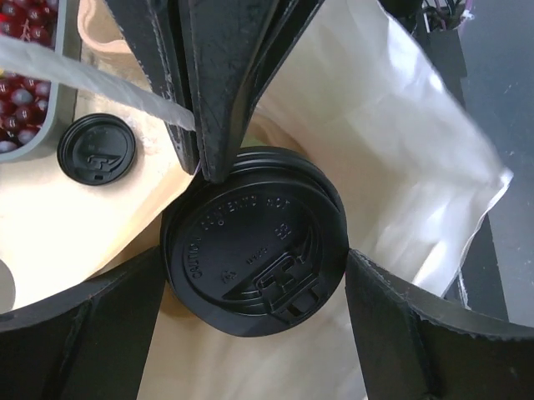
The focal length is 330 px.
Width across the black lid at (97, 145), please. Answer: about 9.1 centimeters
